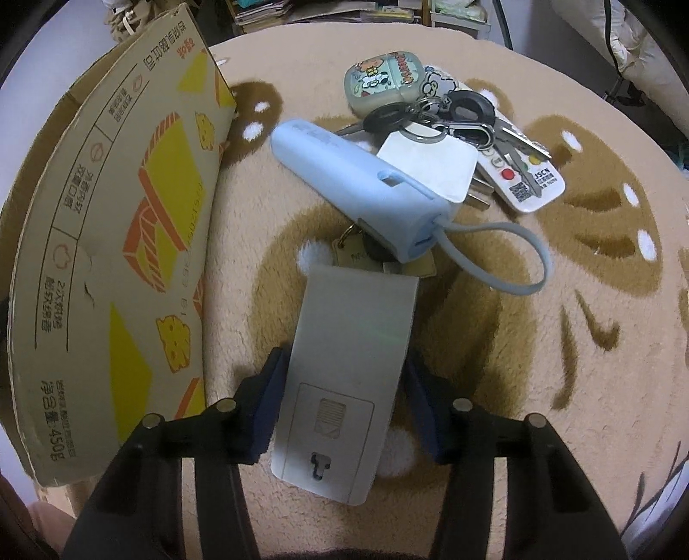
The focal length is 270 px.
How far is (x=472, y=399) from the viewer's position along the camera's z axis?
0.107 m

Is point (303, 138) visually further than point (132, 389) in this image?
Yes

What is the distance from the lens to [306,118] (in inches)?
6.23

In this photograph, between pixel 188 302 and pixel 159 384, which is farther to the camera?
pixel 188 302

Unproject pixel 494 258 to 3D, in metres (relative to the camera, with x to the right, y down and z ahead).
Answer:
(0.079, -0.014, 0.122)

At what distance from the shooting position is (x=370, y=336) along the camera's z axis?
0.334 ft

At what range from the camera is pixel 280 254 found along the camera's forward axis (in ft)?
0.443

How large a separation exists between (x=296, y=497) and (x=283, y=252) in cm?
13.1

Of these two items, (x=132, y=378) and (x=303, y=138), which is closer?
(x=132, y=378)

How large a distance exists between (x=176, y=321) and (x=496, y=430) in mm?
141

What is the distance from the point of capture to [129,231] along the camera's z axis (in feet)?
0.264

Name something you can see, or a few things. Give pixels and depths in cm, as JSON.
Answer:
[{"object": "cartoon earbud case", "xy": [383, 80], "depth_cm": 12.8}, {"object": "red button", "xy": [508, 174], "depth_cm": 11.6}, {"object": "white charger plug", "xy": [430, 160], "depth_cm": 12.0}, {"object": "grey-white remote", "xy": [349, 371], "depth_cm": 10.0}, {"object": "light blue power bank", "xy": [357, 181], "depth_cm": 9.8}]

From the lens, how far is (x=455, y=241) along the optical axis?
0.416 ft

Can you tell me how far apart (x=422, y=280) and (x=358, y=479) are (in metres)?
0.095

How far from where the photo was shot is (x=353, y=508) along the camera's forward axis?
9.9 cm

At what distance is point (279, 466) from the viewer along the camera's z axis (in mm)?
97

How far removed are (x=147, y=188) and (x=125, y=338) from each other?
0.065 metres

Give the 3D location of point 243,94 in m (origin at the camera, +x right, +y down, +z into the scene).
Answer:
(-0.088, -0.171, 0.179)
